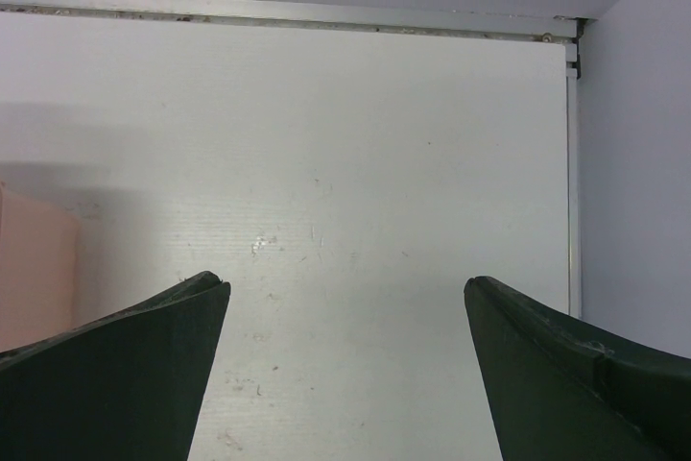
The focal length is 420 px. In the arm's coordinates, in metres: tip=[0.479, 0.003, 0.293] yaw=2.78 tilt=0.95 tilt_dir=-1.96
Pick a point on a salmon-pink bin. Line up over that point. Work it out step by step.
Salmon-pink bin: pixel (12, 234)
Spot straight below the gripper: (334, 269)
Offset right in the picture ~ -0.239 m
Offset up in the picture ~ 0.026 m
Picture right, in the arm's axes = (cos(yaw), sin(yaw)) = (cos(2.78), sin(2.78)) = (-0.935, 0.354)
Picture up, in the arm's axes = (-sin(yaw), cos(yaw)) = (-0.354, -0.935)
Move = offset right * picture right + offset up * picture up = -0.239 * (-0.935, 0.354) + 0.026 * (-0.354, -0.935) = (0.214, -0.109) m
New position = tip + move = (0.479, 0.003) + (0.214, -0.109) = (0.693, -0.106) m
Distance to move = sqrt(0.214**2 + (-0.109)**2) = 0.240 m
Lined up already (within 0.02 m)? 0.240 >= 0.02, so no
